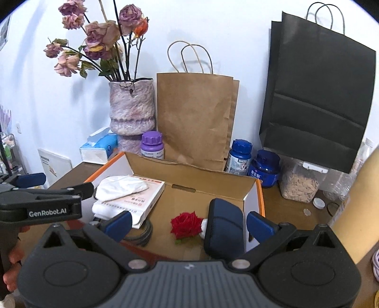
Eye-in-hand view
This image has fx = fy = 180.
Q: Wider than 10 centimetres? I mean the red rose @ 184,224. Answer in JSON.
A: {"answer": false}
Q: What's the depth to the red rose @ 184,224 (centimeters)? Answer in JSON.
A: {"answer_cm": 29.0}
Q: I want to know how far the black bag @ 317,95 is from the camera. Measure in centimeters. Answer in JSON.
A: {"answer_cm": 27.1}
